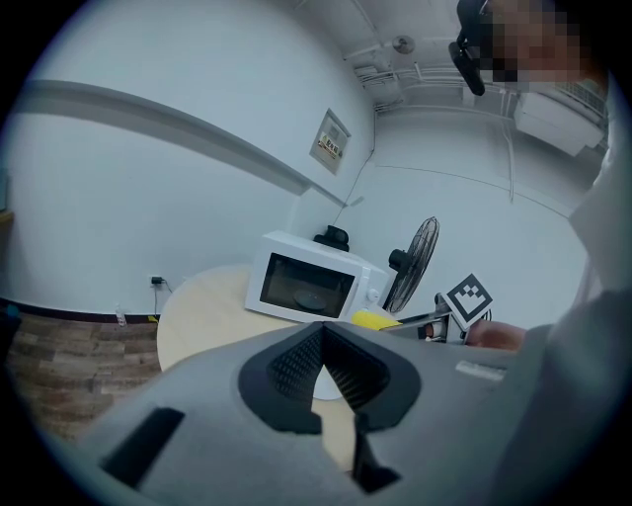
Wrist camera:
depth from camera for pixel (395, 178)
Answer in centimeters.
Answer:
155.7 cm
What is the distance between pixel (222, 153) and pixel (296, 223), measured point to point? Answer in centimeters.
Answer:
88.6 cm
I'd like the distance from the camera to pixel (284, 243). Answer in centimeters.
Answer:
40.8 cm
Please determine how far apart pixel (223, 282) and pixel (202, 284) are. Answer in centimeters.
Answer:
8.7 cm
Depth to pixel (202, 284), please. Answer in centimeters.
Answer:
47.0 cm
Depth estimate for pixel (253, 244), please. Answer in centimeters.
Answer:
126.7 cm
